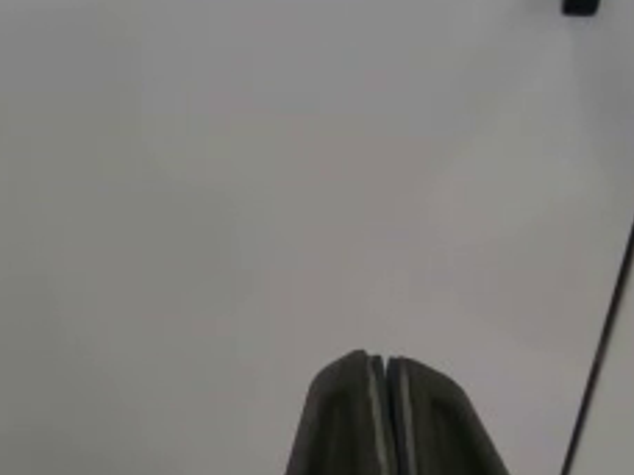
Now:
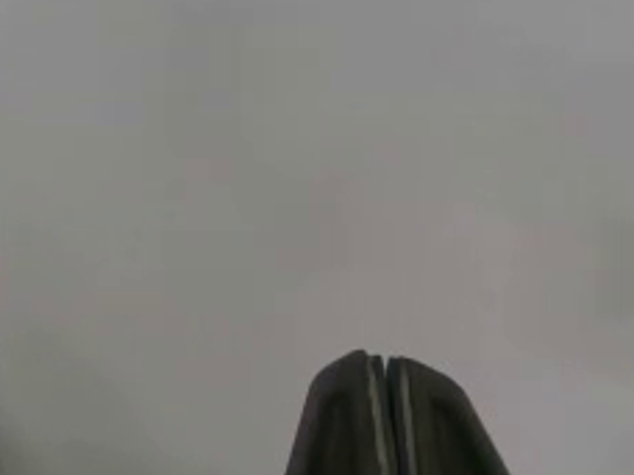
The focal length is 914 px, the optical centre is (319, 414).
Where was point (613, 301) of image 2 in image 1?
[415, 169]
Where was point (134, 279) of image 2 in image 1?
[12, 218]
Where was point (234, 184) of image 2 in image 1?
[83, 108]
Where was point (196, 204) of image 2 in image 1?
[53, 132]
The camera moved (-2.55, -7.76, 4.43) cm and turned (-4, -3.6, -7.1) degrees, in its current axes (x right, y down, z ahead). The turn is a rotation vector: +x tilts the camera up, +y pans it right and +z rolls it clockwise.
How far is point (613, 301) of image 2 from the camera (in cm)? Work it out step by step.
Same point in image 1: (415, 169)
Lens distortion: small
With the camera's turn undone = (415, 169) rotated by (4, 3.6, 7.1) degrees = (511, 114)
Shift in y = 114 - 301 = -187 px
Pixels from centre = 114 - 414 = -300 px
Depth = (focal length × move down - pixels from centre × move ahead) / shift = (914 × (-7.76) - (-300) × 4.43) / (-187) = (-7092.64 - (-1329)) / (-187) = -5763.64 / (-187) = 30.8 cm
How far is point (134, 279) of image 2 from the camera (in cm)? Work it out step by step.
Same point in image 1: (12, 218)
Lens distortion: small
With the camera's turn undone = (12, 218) rotated by (4, 3.6, 7.1) degrees = (100, 121)
Shift in y = 121 - 279 = -158 px
Pixels from centre = 121 - 414 = -293 px
Depth = (focal length × move down - pixels from centre × move ahead) / shift = (914 × (-7.76) - (-293) × 4.43) / (-158) = (-7092.64 - (-1297.99)) / (-158) = -5794.65 / (-158) = 36.7 cm
